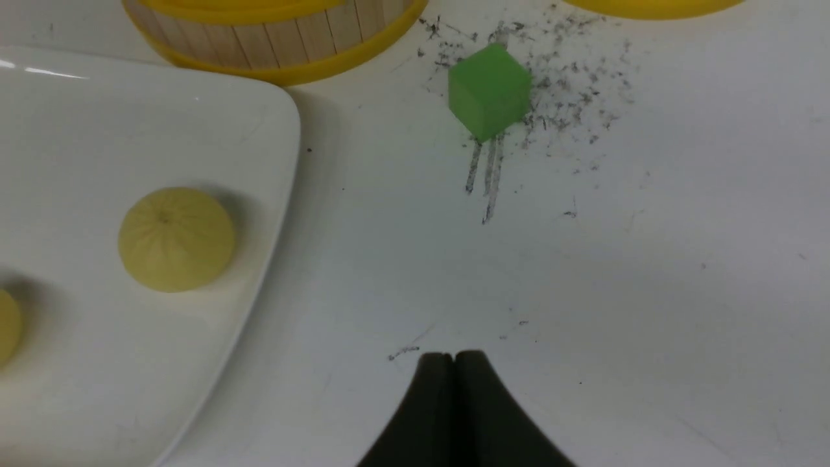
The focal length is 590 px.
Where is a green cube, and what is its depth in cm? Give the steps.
Position in the image: (488, 78)
Edge pixels: (454, 114), (524, 68)
Apparent size = √((524 - 454)² + (114 - 68)²) = 84 px
Physical size ≈ 4.8 cm
Distance = focal length · physical size / apparent size = 590 · 4.8 / 84 = 33.7 cm
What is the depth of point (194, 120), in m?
0.36
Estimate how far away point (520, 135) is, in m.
0.35
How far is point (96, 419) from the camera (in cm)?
28.4
